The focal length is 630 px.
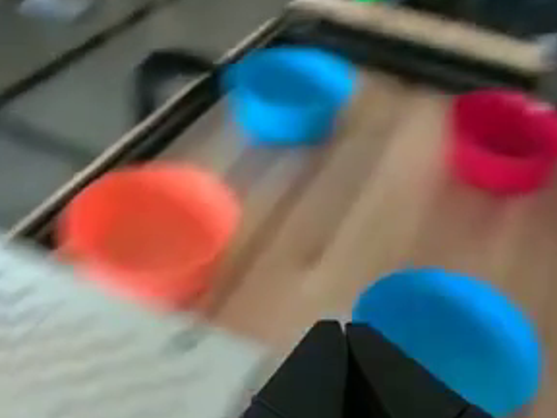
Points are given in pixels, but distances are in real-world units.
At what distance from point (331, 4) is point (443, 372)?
569mm

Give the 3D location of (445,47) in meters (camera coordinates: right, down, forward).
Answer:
(0.203, -0.194, 0.763)

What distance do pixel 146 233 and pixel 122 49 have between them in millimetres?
2167

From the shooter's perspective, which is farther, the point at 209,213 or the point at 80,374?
the point at 209,213

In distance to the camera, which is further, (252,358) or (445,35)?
(445,35)

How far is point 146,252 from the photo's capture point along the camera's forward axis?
1.589 ft

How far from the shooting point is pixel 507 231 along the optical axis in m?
0.531

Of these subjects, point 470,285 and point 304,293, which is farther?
point 304,293

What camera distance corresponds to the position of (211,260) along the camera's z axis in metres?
0.435

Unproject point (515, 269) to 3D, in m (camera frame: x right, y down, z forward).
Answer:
(0.191, 0.049, 0.496)

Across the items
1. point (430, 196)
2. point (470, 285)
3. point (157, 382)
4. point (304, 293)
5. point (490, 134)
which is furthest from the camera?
point (490, 134)

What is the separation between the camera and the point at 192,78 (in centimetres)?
65.3

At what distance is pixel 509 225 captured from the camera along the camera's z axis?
1.765 feet

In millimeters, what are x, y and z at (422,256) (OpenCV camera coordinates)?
(117, 39, 503)

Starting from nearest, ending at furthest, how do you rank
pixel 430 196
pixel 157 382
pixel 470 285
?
1. pixel 157 382
2. pixel 470 285
3. pixel 430 196

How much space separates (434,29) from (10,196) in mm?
1364

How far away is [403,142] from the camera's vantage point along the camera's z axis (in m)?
0.627

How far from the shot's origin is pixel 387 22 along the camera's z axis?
2.666 feet

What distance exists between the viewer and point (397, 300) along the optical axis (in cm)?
43.0

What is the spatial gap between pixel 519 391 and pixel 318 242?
0.199 meters

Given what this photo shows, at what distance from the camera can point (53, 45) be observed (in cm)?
248.3

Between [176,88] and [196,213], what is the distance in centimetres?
20.7

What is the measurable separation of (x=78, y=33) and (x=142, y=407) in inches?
102.68
